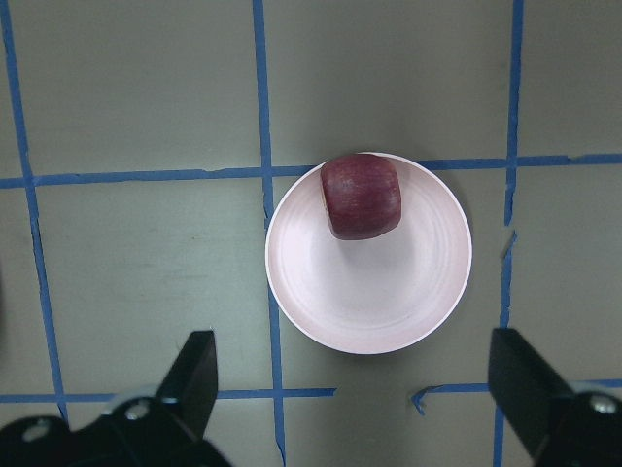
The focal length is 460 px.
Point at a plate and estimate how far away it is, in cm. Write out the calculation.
Pixel: (372, 296)
Edges: (268, 279), (468, 231)
Span in pixels = √((468 − 268)² + (279 − 231)²) = 206 px
Physical span ≈ 19.7 cm
Depth = focal length × physical span ÷ span in pixels = 460 × 19.7 ÷ 206 = 44.0 cm
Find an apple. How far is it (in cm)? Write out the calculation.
Pixel: (362, 194)
Edges: (354, 154), (369, 237)
Span in pixels = √((369 − 354)² + (237 − 154)²) = 84 px
Physical span ≈ 7.3 cm
Depth = focal length × physical span ÷ span in pixels = 460 × 7.3 ÷ 84 = 40.0 cm
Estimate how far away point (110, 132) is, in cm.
44.5
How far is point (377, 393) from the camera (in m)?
0.488
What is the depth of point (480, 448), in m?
0.498
